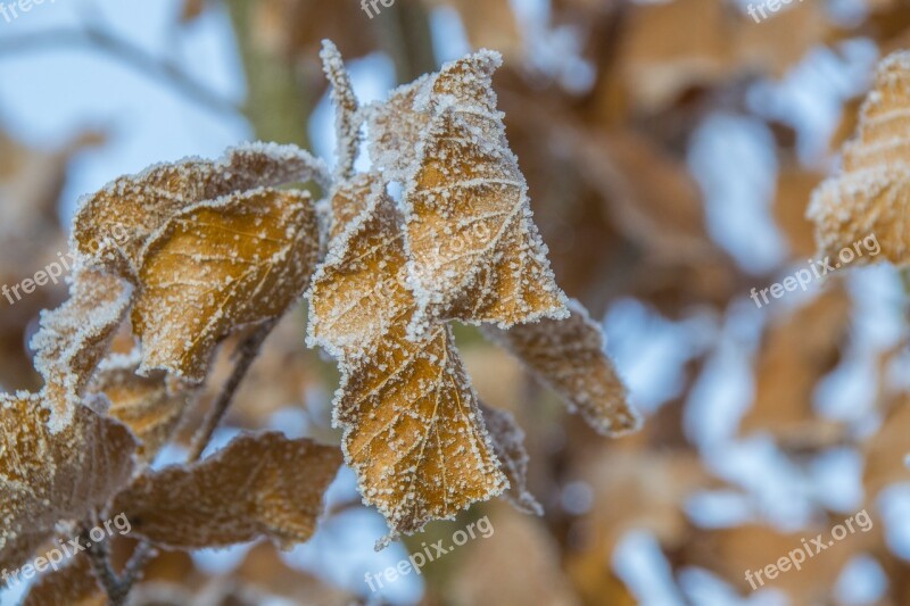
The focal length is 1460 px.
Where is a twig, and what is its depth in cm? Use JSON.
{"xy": [196, 455], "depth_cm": 29.6}
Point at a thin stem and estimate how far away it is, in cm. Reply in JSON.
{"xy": [230, 388], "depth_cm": 28.0}
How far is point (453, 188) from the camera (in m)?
0.237
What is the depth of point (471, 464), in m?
0.242
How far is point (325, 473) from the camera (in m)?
0.290
